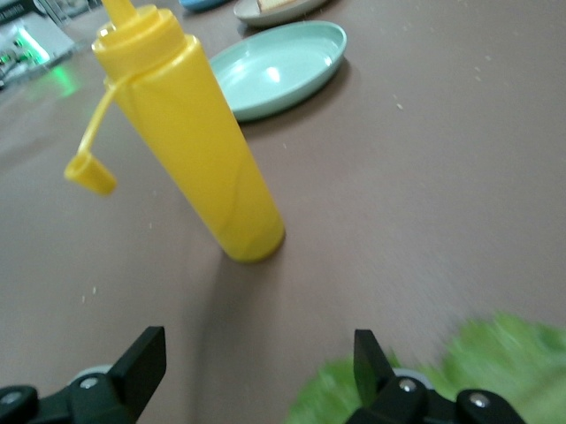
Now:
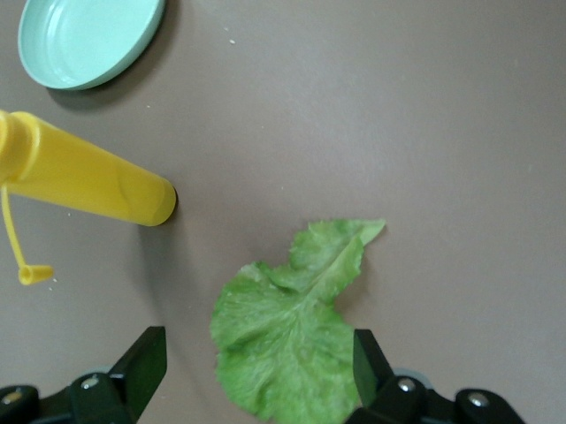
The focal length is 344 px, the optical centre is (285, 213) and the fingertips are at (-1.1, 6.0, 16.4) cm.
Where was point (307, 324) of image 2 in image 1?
out of view
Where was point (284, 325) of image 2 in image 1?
out of view
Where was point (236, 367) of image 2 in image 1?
out of view
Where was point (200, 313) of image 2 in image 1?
[259, 404]
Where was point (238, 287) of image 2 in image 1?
[348, 379]
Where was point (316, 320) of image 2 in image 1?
out of view
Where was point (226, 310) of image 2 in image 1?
[320, 407]
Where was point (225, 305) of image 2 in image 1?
[319, 399]
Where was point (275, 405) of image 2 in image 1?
out of view
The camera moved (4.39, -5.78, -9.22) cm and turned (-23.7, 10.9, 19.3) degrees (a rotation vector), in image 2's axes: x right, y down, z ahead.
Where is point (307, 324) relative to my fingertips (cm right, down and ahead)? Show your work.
Match in image 1: out of view, so can't triangulate
Depth by eye ≈ 24.4 cm
Right of the camera = (x - centre x) · depth / focal length = (307 - 285) · 24.4 / 344 = 1.6 cm
Down from the camera = (y - centre y) · depth / focal length = (324 - 213) · 24.4 / 344 = 7.9 cm
From the fingertips = (right, down, depth) - fingertips = (1.6, 7.9, 24.4) - (-1.1, 6.0, 16.4) = (2.7, 1.9, 8.0) cm
Is that point where the fingertips would close? no
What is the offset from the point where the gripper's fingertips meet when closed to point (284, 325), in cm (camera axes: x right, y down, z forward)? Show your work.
Match in image 1: out of view, so can't triangulate
Depth by eye ≈ 24.9 cm
Right of the camera = (x - centre x) · depth / focal length = (284 - 285) · 24.9 / 344 = -0.1 cm
Down from the camera = (y - centre y) · depth / focal length = (325 - 213) · 24.9 / 344 = 8.1 cm
From the fingertips = (right, down, depth) - fingertips = (-0.1, 8.1, 24.9) - (-1.1, 6.0, 16.4) = (1.0, 2.1, 8.5) cm
Is that point where the fingertips would close? no
